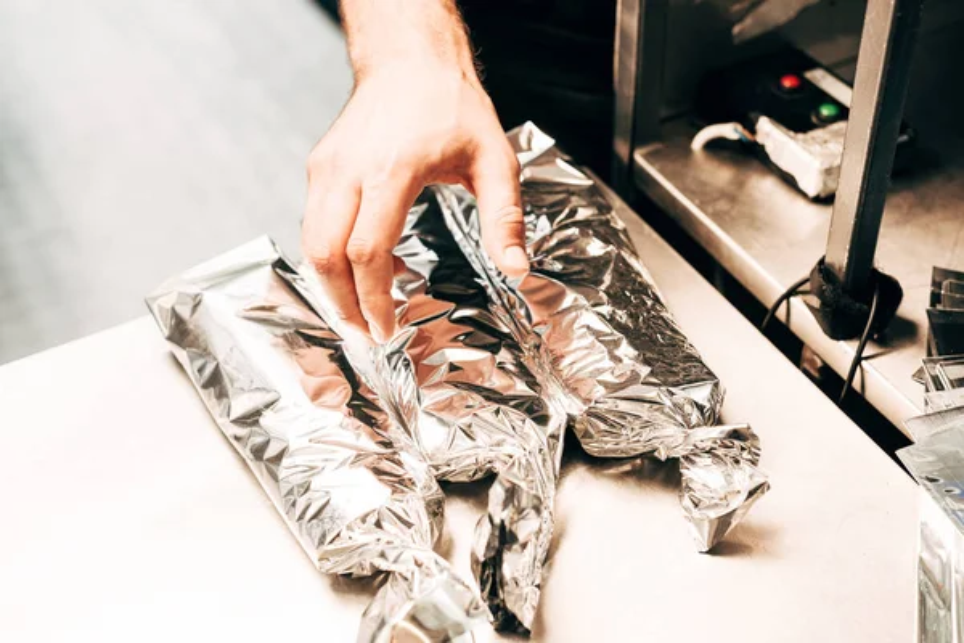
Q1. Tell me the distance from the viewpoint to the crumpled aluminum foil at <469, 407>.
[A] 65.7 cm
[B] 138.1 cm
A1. A

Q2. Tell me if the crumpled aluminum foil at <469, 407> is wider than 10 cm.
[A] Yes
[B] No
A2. B

